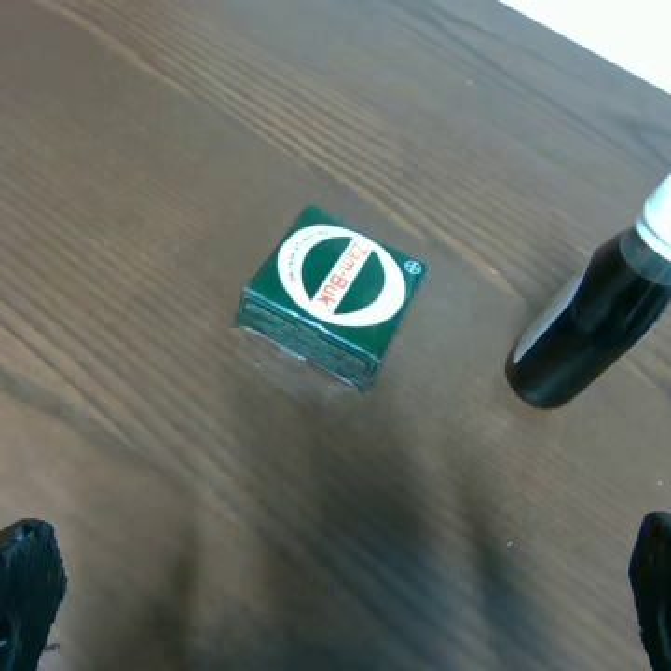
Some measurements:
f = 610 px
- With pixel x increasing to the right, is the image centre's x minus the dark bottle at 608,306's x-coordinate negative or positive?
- negative
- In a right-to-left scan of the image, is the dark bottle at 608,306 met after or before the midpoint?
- before
